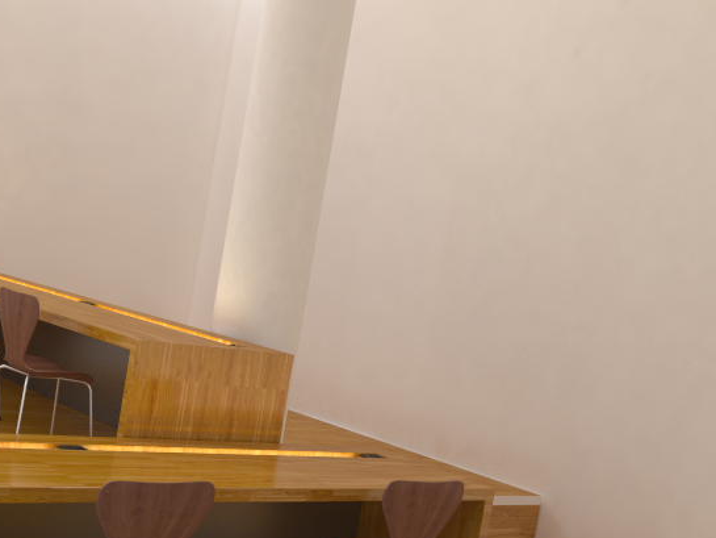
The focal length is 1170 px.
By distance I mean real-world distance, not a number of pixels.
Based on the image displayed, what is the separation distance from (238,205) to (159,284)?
3.40 meters

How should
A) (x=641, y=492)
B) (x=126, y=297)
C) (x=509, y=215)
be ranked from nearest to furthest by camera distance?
1. (x=641, y=492)
2. (x=509, y=215)
3. (x=126, y=297)

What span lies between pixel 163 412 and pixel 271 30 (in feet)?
6.24

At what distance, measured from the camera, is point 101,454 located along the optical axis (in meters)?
4.05

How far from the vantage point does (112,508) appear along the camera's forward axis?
3.26 m

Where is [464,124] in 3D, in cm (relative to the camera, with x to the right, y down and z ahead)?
(63, -85, 689)

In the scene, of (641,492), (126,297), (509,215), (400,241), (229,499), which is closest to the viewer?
(229,499)

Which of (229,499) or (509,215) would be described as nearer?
(229,499)

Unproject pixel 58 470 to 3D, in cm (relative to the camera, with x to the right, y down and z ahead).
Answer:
(-95, 64, 368)

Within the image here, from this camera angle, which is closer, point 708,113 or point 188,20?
point 708,113

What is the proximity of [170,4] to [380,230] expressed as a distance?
2523 mm

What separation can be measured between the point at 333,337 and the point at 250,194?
91.1 inches

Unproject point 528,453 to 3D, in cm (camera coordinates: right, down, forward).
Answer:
(91, 98, 619)

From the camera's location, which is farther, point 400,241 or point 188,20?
point 188,20

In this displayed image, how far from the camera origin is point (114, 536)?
328 centimetres

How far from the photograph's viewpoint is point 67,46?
8037mm

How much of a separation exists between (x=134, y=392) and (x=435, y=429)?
2661 mm

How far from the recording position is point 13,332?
15.8 feet

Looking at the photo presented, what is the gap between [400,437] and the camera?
6.96 meters

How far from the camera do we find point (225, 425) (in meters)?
4.76

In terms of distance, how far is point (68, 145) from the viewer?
812 centimetres

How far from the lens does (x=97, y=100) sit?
8.22m

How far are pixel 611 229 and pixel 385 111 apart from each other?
201cm
